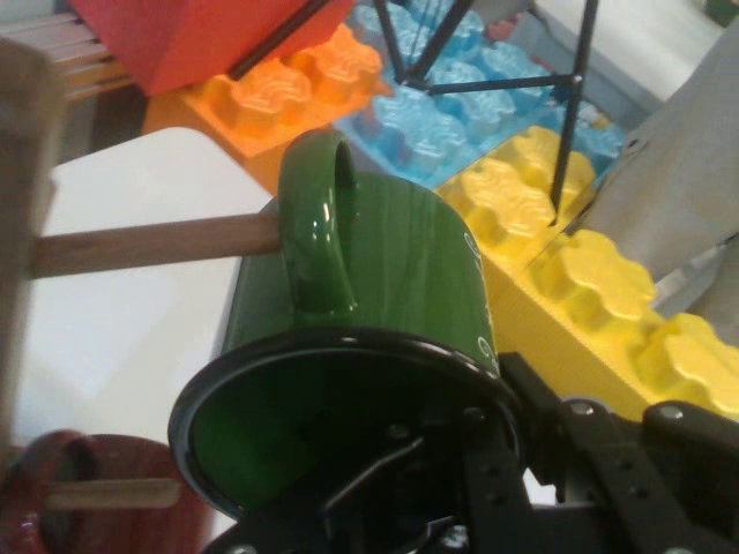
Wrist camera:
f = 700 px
[request] What's the 3D distance point (x=102, y=236) to point (x=105, y=55)? Report lengths in inches.
[reply] 25.5
[request] What's the 3D distance point (x=137, y=272) to point (x=708, y=34)? Report lengths in inches.
[reply] 55.0
[request] What's the 3D distance point (x=478, y=51) to point (x=8, y=464)? Report lengths in inches.
[reply] 40.4
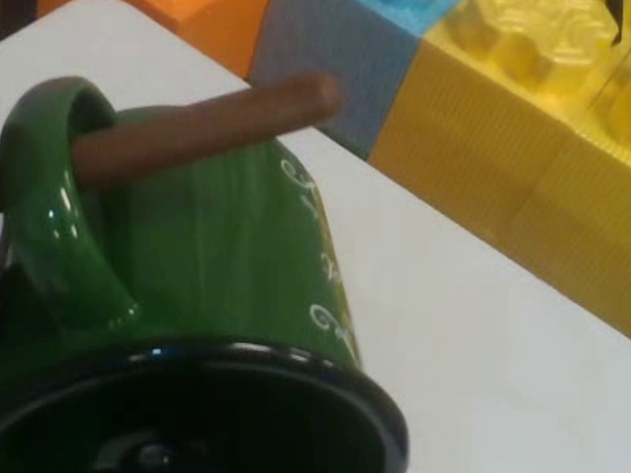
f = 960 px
[request] What's the 3D distance point (x=425, y=245) to point (x=56, y=384)? Report lengths in inches.
[reply] 16.2
[request] What's the 3D distance point (x=88, y=275) to point (x=541, y=313)? Report lengths in inches.
[reply] 16.6
[request] What's the 3D distance point (x=21, y=111) to point (x=463, y=40)? Report lengths in inches.
[reply] 28.0
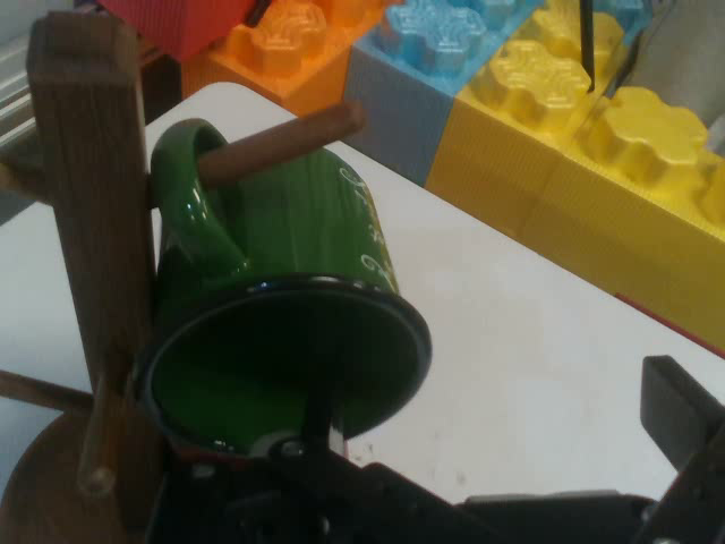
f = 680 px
[request] What's the 3D distance point (x=569, y=44) to point (x=151, y=309)? Report lengths in inches.
[reply] 32.7
[request] What's the 3D distance point (x=323, y=254) to point (x=142, y=516)? Report lengths in inches.
[reply] 8.8
[request] What's the 3D distance point (x=544, y=62) to point (x=86, y=526)? Report lengths in inches.
[reply] 28.9
